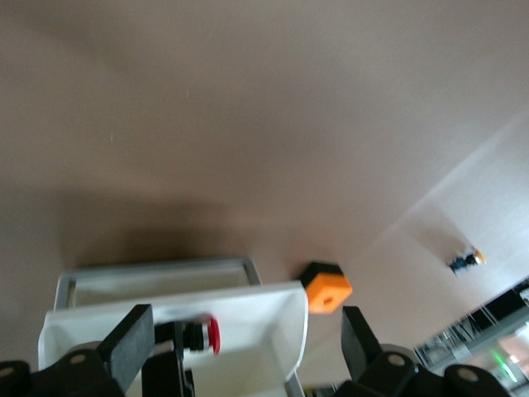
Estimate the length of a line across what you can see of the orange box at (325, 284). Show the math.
Real span ≈ 10.7 cm
Edges: (317, 261), (334, 310)
Apparent span = √((334 - 317)² + (310 - 261)²) = 52 px
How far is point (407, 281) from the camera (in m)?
0.81
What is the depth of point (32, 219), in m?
0.39
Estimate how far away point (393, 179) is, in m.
0.53
